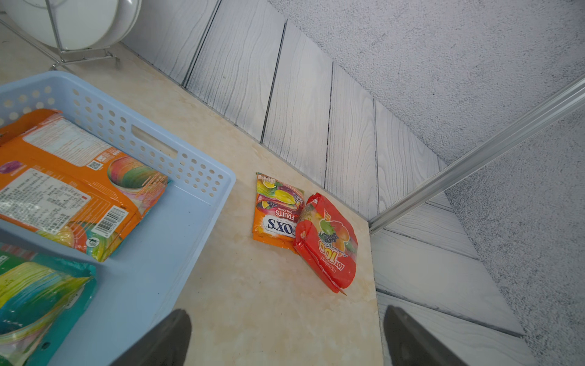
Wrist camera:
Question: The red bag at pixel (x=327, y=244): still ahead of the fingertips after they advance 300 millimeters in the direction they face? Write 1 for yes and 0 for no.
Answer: 0

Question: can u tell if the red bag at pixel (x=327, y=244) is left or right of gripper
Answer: right

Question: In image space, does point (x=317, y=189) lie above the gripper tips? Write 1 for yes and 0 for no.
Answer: 1

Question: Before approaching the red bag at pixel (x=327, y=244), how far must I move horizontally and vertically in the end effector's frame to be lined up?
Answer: right: 73 millimeters; down: 166 millimeters

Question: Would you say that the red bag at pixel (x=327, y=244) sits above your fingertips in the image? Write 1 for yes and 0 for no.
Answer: 1

